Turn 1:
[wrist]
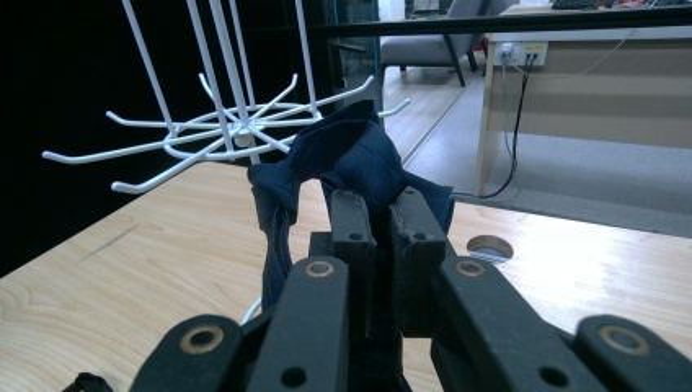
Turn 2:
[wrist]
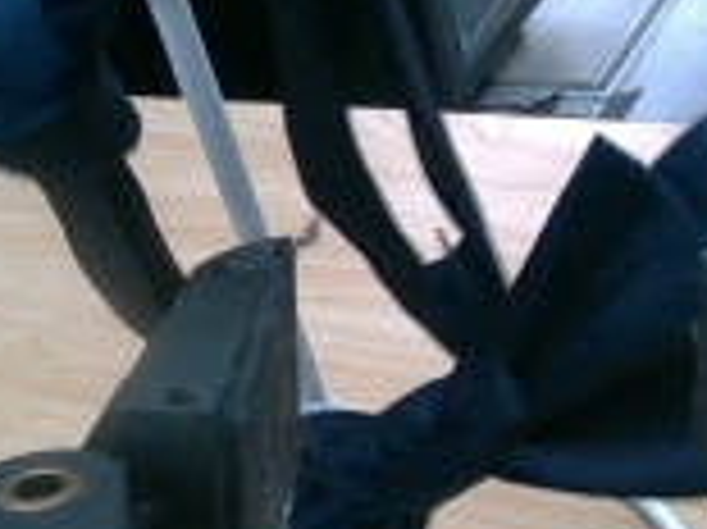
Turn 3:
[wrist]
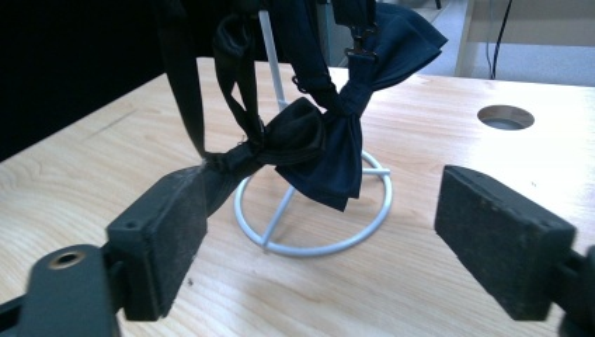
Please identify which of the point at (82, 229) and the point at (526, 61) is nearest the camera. The point at (82, 229).
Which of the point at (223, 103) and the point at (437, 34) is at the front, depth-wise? The point at (437, 34).
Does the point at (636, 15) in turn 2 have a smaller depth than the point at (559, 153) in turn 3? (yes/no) No.
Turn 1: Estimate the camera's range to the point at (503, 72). 127.7 centimetres.
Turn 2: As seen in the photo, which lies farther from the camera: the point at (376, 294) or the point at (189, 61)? The point at (376, 294).
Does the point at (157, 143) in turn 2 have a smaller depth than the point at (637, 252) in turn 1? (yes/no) No.
